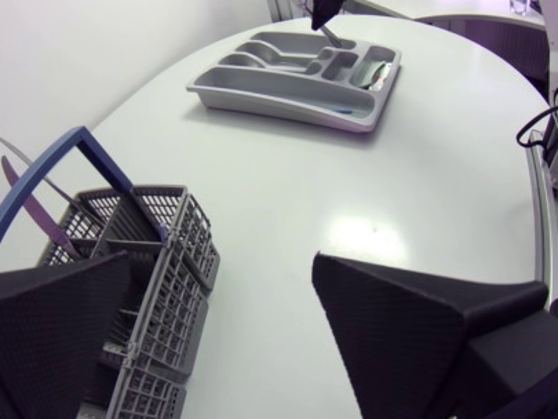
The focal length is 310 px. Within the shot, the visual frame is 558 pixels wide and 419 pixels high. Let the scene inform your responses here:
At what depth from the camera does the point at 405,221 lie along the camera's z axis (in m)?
0.353

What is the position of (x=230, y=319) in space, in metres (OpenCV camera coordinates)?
(-0.047, 0.116, 0.313)

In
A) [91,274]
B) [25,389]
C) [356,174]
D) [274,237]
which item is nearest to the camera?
[25,389]

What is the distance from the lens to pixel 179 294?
0.255 meters

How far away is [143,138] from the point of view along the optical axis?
55.9 centimetres

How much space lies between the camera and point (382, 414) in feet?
0.222

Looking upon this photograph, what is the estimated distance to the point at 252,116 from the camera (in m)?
0.538

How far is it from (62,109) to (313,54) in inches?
23.59

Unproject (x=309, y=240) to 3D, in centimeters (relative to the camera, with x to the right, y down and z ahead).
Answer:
(3.6, 3.6, 36.1)

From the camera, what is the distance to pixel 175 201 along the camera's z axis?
1.012 ft

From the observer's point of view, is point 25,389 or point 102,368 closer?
point 25,389

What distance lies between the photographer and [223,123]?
0.541 m

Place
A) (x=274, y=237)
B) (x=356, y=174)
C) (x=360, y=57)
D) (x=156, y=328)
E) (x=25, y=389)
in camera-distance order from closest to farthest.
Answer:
1. (x=25, y=389)
2. (x=156, y=328)
3. (x=274, y=237)
4. (x=356, y=174)
5. (x=360, y=57)

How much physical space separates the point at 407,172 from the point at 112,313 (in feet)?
1.299

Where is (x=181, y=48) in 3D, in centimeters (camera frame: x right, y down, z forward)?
(-28.6, -49.4, 83.3)

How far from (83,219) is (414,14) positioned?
102.7 centimetres

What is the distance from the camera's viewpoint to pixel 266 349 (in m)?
0.287

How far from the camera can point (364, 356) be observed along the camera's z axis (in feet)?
0.259

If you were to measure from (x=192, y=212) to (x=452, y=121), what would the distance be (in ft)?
1.413

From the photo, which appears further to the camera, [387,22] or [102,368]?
[387,22]

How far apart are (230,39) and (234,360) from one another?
87.0cm

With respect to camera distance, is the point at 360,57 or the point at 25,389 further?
the point at 360,57

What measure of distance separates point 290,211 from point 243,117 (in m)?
0.237
